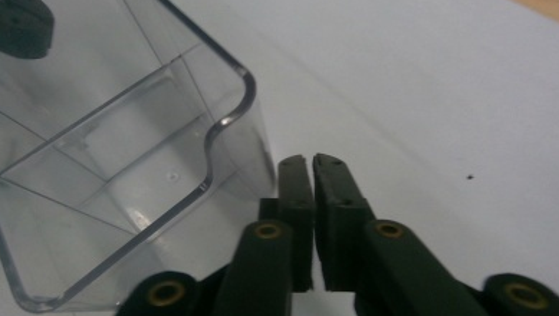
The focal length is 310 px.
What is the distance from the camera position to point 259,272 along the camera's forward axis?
0.058m

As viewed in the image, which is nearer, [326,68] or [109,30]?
[326,68]

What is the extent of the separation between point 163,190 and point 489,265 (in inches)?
6.13

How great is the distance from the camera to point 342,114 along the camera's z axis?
17.2cm

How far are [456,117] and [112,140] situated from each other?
19.1 cm

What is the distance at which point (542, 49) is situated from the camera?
17.9 centimetres

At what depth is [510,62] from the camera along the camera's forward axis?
17.7 centimetres

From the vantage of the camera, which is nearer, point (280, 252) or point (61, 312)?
point (280, 252)

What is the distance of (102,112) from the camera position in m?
0.189

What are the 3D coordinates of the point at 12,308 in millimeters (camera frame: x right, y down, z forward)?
(-117, 66, 135)

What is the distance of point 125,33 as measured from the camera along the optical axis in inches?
8.57

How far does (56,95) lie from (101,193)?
0.267ft

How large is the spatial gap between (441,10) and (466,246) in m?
0.151

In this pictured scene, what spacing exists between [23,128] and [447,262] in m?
0.242

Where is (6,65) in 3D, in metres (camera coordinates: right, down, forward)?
(-0.183, -0.062, 0.211)

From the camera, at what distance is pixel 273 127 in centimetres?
17.3

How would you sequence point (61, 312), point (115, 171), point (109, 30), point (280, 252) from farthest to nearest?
point (109, 30)
point (115, 171)
point (61, 312)
point (280, 252)

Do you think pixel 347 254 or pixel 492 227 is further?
pixel 492 227

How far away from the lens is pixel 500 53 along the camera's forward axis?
18.1 centimetres

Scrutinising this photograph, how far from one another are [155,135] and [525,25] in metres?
0.230

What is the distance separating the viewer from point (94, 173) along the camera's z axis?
0.171 metres

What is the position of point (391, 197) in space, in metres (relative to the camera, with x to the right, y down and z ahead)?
(0.053, 0.019, 0.148)

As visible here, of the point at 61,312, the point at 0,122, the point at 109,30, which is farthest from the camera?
the point at 109,30
